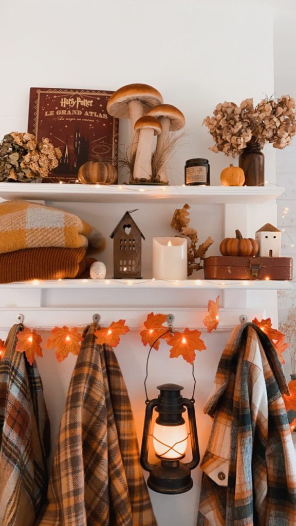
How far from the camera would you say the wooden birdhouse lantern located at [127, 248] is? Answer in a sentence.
In this image, the depth of the wooden birdhouse lantern located at [127, 248] is roughly 1.35 m.
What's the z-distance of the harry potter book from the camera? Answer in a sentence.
Seen from the camera, the harry potter book lies at a depth of 1.49 m.
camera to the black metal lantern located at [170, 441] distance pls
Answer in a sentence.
Judging by eye, the black metal lantern located at [170, 441] is 1.33 m from the camera.
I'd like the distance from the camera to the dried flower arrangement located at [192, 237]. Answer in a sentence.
The camera sees the dried flower arrangement located at [192, 237] at a depth of 1.43 m.
